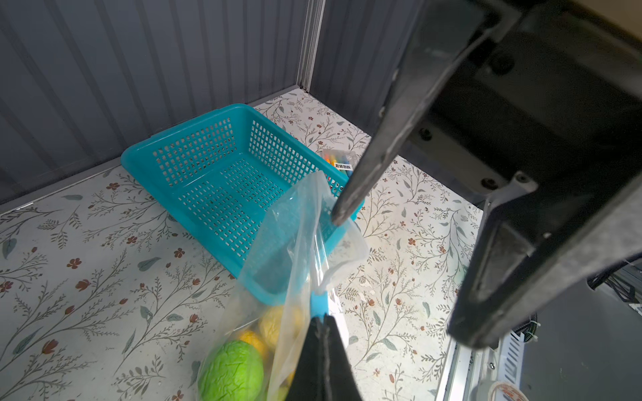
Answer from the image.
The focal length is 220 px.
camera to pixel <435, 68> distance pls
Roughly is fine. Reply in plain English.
Roughly 78 millimeters.
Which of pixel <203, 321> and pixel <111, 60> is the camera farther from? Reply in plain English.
Looks like pixel <111, 60>.
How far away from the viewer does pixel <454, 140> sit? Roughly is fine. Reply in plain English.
Close to 114 millimeters.
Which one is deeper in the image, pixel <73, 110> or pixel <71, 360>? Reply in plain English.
Pixel <73, 110> is the farther one.
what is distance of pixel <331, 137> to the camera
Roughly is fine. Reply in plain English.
683 millimeters or so.
